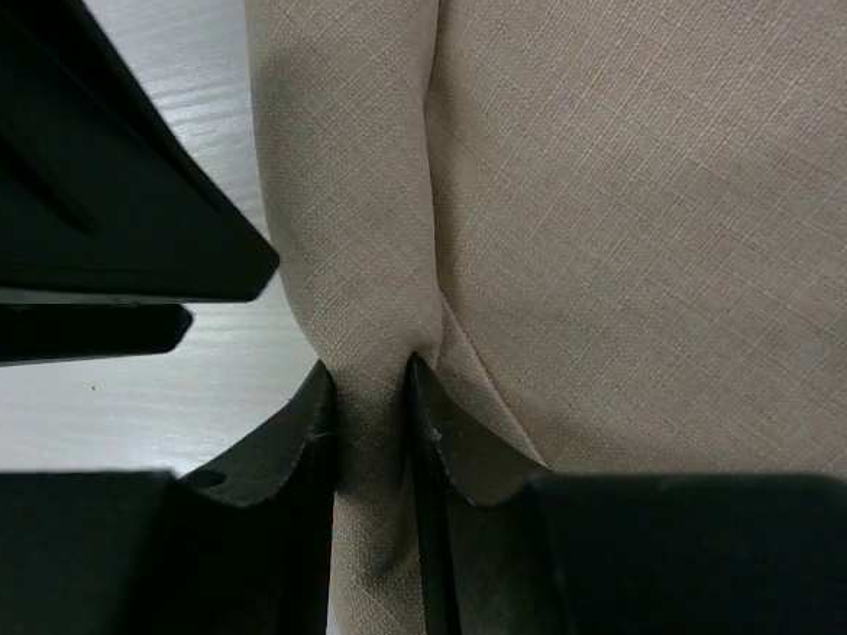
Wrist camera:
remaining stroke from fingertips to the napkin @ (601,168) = 21 millimeters.
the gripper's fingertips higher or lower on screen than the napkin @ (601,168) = Lower.
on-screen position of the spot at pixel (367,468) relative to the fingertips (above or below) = Below.
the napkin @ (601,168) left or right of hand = Right.
